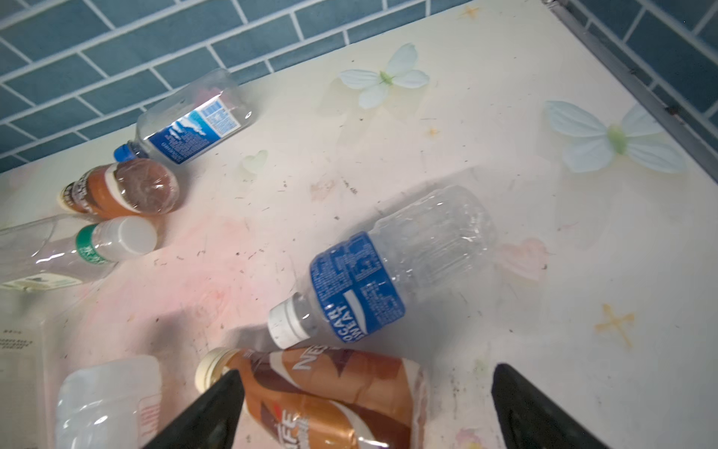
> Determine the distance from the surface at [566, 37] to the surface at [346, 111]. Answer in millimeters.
The surface at [566, 37] and the surface at [346, 111] are 262 mm apart.
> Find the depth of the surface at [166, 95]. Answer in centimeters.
The range from the camera to the surface at [166, 95] is 40.2 cm.
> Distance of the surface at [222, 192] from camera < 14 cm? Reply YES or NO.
NO
